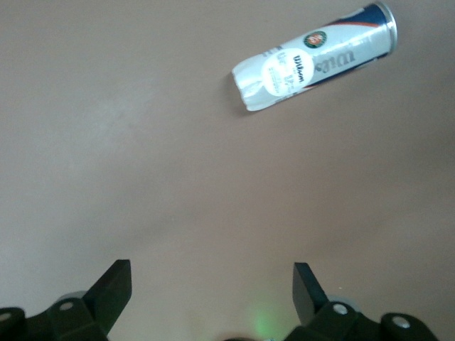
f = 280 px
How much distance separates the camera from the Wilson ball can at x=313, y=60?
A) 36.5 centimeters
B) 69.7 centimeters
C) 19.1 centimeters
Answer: A
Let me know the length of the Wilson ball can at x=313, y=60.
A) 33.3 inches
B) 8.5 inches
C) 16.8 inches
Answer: B
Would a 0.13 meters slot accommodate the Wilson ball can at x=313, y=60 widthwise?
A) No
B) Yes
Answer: B
